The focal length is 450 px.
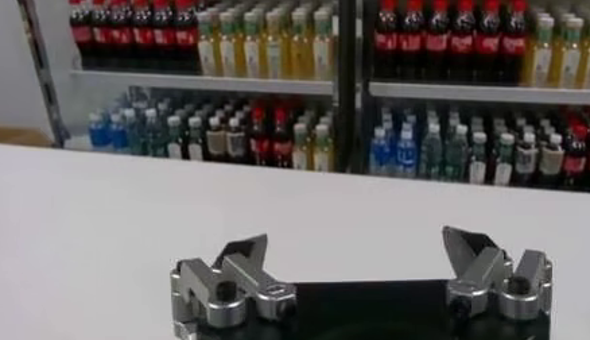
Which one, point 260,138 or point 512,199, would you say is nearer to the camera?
point 512,199

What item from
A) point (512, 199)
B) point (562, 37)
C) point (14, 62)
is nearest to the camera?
point (512, 199)

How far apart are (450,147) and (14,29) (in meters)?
2.131

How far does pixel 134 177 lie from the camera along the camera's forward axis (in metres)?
0.668

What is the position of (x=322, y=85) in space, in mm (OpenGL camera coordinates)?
(83, 248, -1305)

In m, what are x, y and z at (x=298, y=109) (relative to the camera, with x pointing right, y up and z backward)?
(0.015, 0.203, -1.511)

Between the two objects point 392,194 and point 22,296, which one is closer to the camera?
point 22,296

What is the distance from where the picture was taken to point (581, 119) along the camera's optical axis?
1.246 meters

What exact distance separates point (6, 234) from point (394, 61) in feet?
3.325

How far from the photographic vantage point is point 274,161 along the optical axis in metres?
1.478

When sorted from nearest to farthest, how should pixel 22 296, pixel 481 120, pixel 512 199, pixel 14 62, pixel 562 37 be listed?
1. pixel 22 296
2. pixel 512 199
3. pixel 562 37
4. pixel 481 120
5. pixel 14 62

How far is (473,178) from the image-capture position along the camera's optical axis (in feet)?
4.292

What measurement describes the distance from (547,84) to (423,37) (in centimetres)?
37.2

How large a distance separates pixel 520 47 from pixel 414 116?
0.392 meters

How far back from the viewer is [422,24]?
3.959 feet

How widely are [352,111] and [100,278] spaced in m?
0.924

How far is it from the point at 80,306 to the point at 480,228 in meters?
0.423

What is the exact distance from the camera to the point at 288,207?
0.574 metres

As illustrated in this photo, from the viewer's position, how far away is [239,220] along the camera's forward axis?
0.556 metres

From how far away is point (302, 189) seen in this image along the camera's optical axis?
613 mm

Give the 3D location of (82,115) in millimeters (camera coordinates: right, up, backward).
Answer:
(-786, 207, -1759)

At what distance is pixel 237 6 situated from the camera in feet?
4.766

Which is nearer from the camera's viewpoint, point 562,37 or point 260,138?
point 562,37
